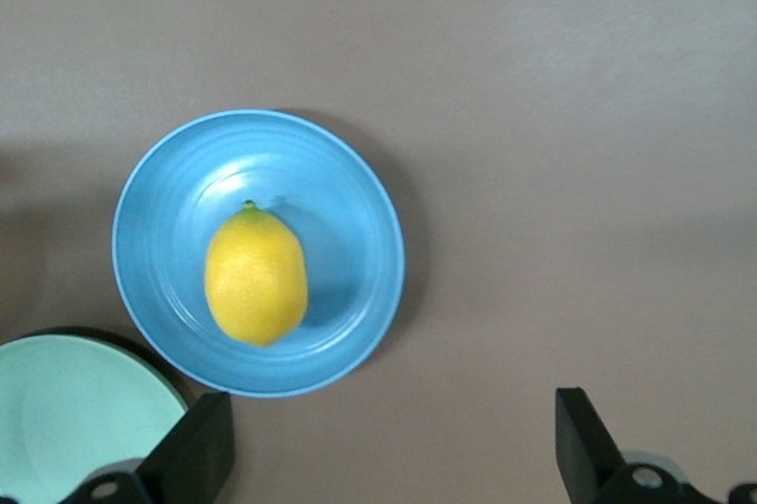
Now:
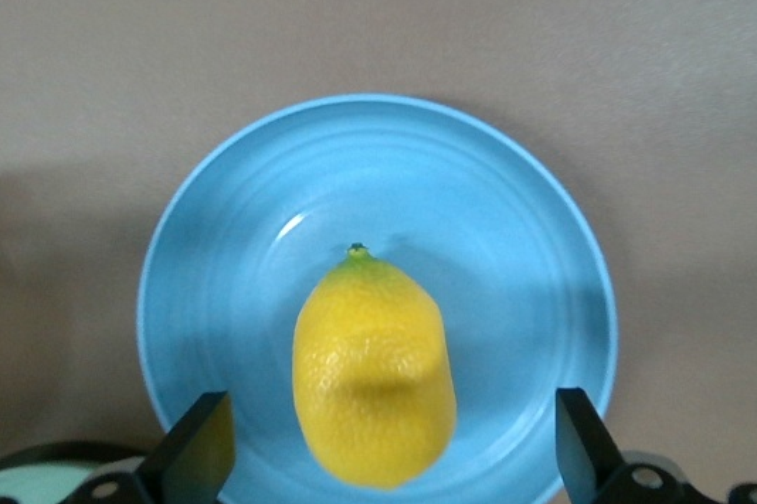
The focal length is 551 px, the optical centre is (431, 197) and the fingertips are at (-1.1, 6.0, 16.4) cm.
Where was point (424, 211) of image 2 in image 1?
[297, 183]
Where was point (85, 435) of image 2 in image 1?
[69, 322]
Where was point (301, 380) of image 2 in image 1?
[208, 276]
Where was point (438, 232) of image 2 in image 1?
[304, 196]
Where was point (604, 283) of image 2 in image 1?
[398, 239]
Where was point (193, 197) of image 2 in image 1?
[148, 168]
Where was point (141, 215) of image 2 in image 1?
[113, 179]
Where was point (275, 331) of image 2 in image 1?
[201, 253]
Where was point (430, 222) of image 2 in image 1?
[300, 190]
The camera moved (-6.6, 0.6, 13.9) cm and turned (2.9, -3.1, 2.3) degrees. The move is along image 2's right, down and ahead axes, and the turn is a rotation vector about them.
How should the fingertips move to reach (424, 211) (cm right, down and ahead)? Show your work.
Match in image 1: (297, 183)
Lens distortion: small
With the camera's turn undone = (297, 183) rotated by (-2.9, 3.1, -2.3) degrees = (328, 216)
Disparity in x = 328 - 424 = -96 px
Pixels from centre = 328 - 431 = -103 px
Depth = (focal length * move right - pixels from centre * move ahead) / disparity = (551 * (-6.6) - (-103) * 13.9) / (-96) = (-3636.6 - (-1431.7)) / (-96) = -2204.9 / (-96) = 23.0 cm
Right of the camera = (x - centre x) * depth / focal length = (424 - 431) * 23.0 / 551 = -0.3 cm
Down from the camera = (y - centre y) * depth / focal length = (211 - 197) * 23.0 / 551 = 0.6 cm
From the fingertips = (right, down, depth) - fingertips = (-0.3, 0.6, 23.0) - (-1.1, 6.0, 16.4) = (0.8, -5.4, 6.6) cm
If I closed now, would that point be between the fingertips? no
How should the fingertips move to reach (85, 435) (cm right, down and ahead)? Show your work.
Match in image 1: (69, 322)
Lens distortion: small
With the camera's turn undone = (69, 322) rotated by (-2.9, 3.1, -2.3) degrees = (112, 361)
Disparity in y = 361 - 435 = -74 px
Pixels from centre = 361 - 197 = 164 px
Depth = (focal length * move down - pixels from centre * move ahead) / disparity = (551 * 0.6 - 164 * 13.9) / (-74) = (330.6 - 2279.6) / (-74) = -1949 / (-74) = 26.3 cm
Right of the camera: about -16.7 cm
Down from the camera: about 11.6 cm
From the fingertips = (right, down, depth) - fingertips = (-16.7, 11.6, 26.3) - (-1.1, 6.0, 16.4) = (-15.6, 5.6, 9.9) cm
If I closed now, would that point be between the fingertips? no
